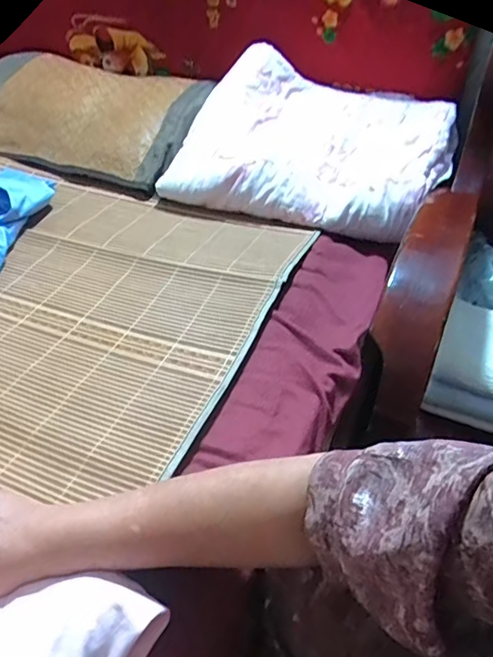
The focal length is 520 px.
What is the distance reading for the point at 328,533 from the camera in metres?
0.34

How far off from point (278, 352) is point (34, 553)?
0.34 m

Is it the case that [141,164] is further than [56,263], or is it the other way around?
[141,164]

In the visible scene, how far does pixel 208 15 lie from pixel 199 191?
1.493ft

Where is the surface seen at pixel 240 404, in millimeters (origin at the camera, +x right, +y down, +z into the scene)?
(-7, 83, 572)

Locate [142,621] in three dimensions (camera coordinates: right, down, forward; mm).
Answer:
(-72, 203, 363)

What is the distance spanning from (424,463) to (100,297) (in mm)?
519

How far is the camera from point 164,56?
1163 mm

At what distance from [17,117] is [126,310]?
0.65 meters

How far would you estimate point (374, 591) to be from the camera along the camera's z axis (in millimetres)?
315

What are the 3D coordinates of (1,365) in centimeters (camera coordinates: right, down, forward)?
(-28.8, 4.4, 61.5)

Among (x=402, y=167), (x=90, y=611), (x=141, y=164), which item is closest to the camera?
(x=90, y=611)

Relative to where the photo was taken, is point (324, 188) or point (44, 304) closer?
point (44, 304)

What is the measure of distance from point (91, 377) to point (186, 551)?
0.922 feet

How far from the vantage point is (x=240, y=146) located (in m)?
0.86

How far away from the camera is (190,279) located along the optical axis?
0.73m

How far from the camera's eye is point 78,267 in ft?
2.52

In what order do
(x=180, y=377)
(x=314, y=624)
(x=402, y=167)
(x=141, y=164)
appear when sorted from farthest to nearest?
(x=141, y=164), (x=402, y=167), (x=180, y=377), (x=314, y=624)

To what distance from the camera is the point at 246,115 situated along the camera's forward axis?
92.4cm

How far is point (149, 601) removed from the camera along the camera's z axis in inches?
14.91

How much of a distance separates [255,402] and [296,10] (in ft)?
3.54

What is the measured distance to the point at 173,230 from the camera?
2.774ft

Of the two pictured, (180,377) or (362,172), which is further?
(362,172)
